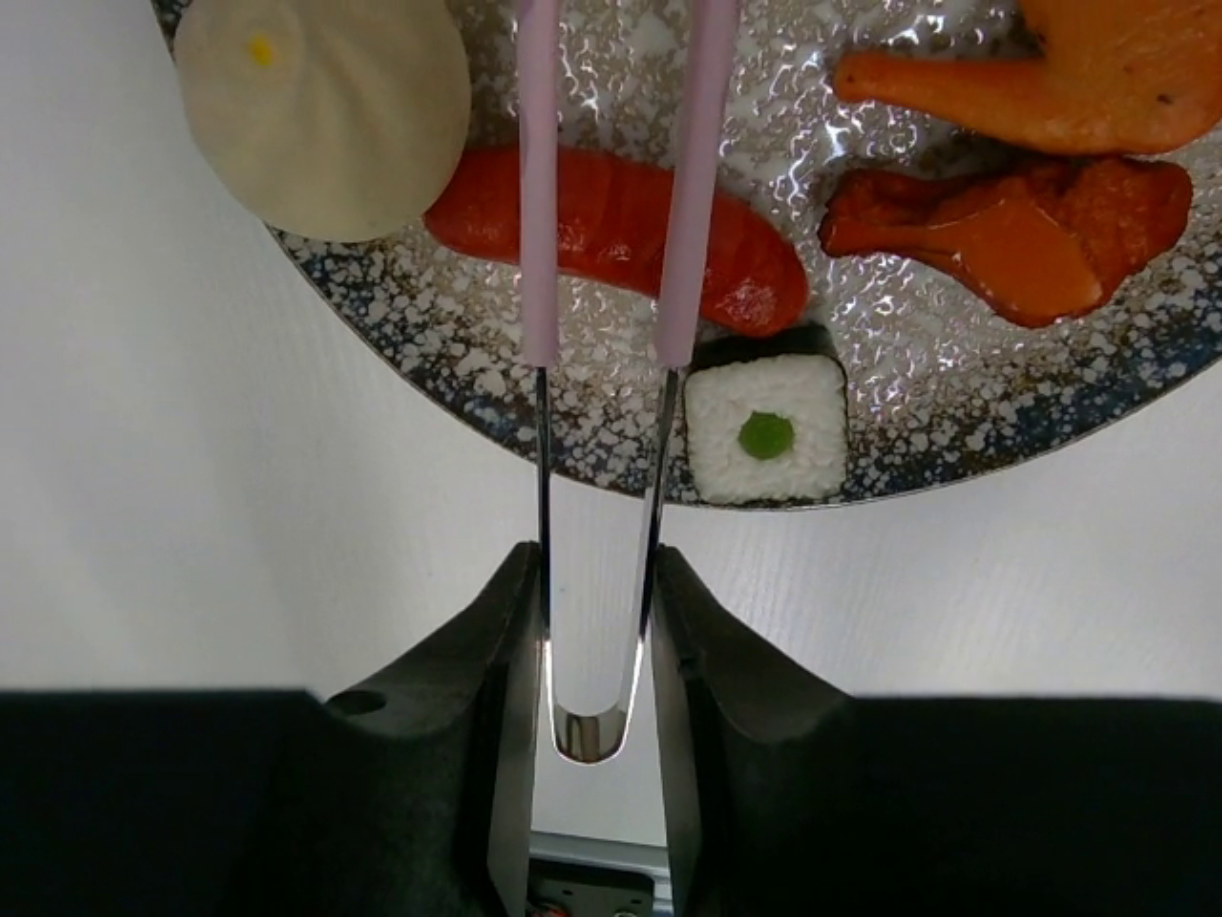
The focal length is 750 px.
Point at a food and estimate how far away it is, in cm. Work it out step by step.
Pixel: (329, 109)
Edge pixels: (188, 120), (468, 120)
Size in pixels = 468 - 188 = 280 px
Real size ≈ 5.4 cm
Depth = focal length · real size / size in pixels = 750 · 5.4 / 280 = 14.5 cm
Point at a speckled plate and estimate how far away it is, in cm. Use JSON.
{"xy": [961, 392], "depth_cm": 20.3}
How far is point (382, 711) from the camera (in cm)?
7.0
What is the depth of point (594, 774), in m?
0.368
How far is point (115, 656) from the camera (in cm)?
35.3
